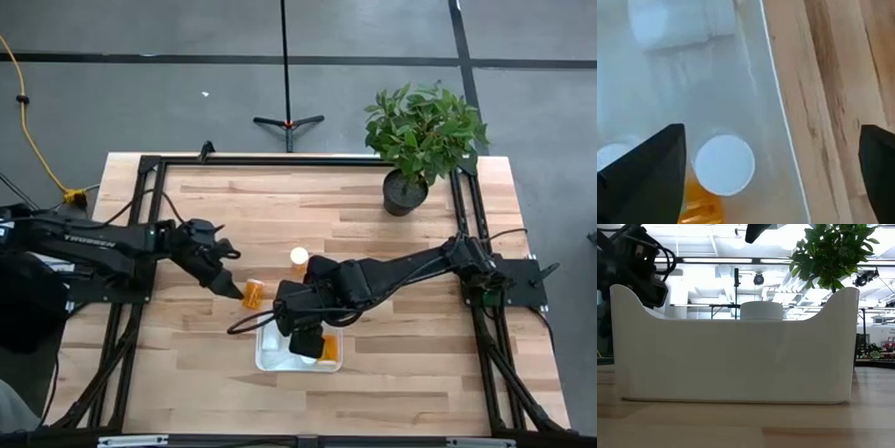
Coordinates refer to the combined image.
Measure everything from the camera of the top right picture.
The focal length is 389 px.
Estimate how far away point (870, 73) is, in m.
0.315
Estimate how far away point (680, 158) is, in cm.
9.5
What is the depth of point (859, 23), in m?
0.315
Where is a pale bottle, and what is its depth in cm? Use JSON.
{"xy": [677, 15], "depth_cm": 27.1}
